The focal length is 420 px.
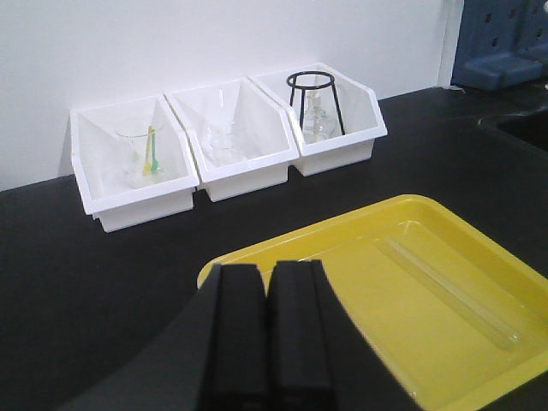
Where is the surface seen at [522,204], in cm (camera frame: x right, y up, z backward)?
(36.0, -2.2, -59.7)

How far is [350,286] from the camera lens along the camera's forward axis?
487 millimetres

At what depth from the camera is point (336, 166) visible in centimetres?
70.9

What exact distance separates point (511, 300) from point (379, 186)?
0.253 metres

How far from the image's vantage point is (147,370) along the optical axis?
0.237ft

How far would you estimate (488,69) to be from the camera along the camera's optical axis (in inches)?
35.66

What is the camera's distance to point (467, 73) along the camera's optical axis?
92.7 centimetres

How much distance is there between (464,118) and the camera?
2.733ft

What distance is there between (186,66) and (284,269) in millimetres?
682

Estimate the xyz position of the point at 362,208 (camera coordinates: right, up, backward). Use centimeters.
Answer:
(12.8, -2.7, -55.8)

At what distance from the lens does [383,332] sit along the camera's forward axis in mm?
432

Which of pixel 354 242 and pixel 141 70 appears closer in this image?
pixel 354 242

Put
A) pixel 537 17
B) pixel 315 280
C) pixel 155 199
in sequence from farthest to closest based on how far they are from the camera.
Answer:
1. pixel 537 17
2. pixel 155 199
3. pixel 315 280

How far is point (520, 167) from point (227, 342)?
719mm

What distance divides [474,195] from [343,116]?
0.840 feet

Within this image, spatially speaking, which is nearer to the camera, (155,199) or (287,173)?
(155,199)

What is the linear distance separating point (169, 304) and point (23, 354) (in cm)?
15.4

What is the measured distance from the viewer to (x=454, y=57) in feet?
3.087

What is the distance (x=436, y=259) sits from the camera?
1.686ft

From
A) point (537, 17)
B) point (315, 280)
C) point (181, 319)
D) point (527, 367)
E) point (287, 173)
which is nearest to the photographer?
point (181, 319)

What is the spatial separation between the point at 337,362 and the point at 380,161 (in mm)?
670

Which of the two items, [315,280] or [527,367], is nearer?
[315,280]

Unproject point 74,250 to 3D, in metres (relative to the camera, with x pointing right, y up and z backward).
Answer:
(-0.260, -0.085, -0.578)
